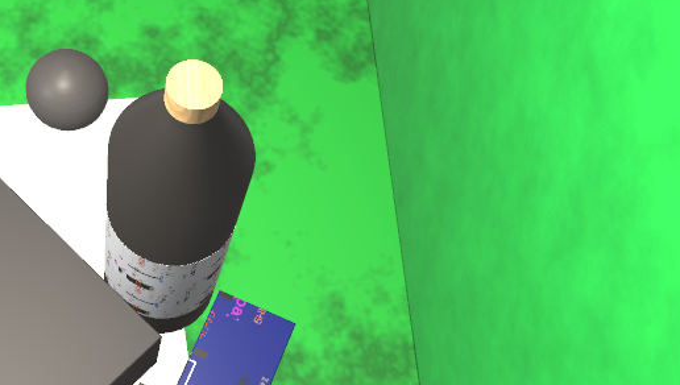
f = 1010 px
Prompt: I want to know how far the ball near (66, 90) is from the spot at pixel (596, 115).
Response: 16.1 in

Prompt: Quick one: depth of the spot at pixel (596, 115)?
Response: 30.5 in

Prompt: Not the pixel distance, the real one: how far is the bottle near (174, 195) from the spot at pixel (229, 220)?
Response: 2.4 in

